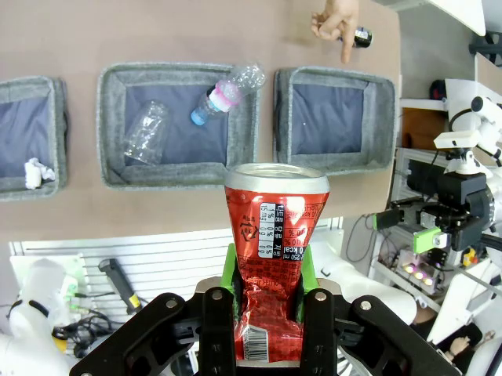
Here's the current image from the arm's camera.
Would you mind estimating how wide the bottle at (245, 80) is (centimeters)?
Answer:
roughly 4.9 centimeters
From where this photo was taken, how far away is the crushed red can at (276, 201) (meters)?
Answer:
Looks like 0.107 meters.
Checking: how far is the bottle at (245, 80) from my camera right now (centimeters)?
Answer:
It's roughly 44.0 centimeters from the lens.
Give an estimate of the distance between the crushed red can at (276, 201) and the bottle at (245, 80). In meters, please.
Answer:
I get 0.382 meters.
